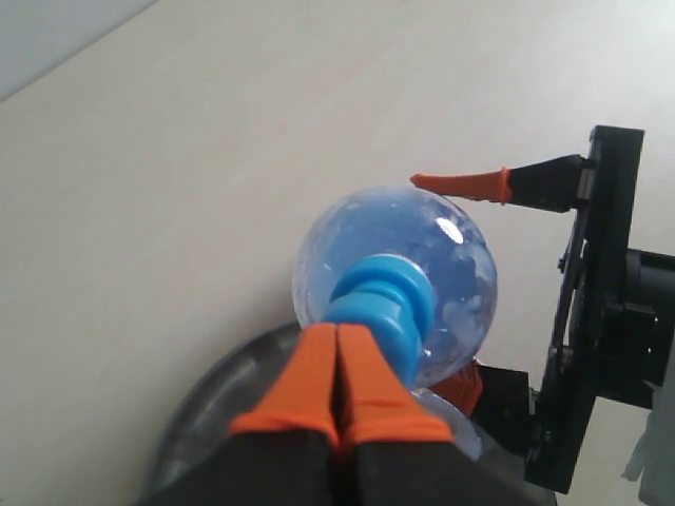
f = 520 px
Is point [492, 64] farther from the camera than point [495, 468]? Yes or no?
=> Yes
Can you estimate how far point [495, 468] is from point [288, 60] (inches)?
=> 13.4 in
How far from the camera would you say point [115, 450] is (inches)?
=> 12.9 in
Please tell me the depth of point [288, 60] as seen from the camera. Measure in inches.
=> 16.9 in
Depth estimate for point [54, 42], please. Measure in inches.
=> 15.8 in
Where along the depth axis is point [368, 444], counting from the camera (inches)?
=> 2.9 in
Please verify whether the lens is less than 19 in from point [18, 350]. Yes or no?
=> Yes
